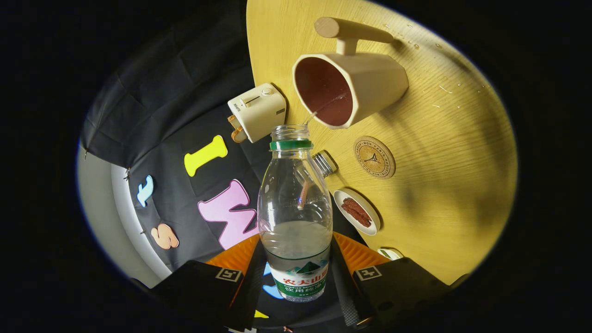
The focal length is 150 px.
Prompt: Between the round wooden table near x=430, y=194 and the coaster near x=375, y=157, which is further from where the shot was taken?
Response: the coaster

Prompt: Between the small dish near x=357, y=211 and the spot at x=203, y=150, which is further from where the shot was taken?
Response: the spot at x=203, y=150

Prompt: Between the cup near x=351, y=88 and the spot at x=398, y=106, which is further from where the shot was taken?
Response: the spot at x=398, y=106

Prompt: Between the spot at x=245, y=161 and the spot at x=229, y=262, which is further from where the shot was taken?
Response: the spot at x=245, y=161

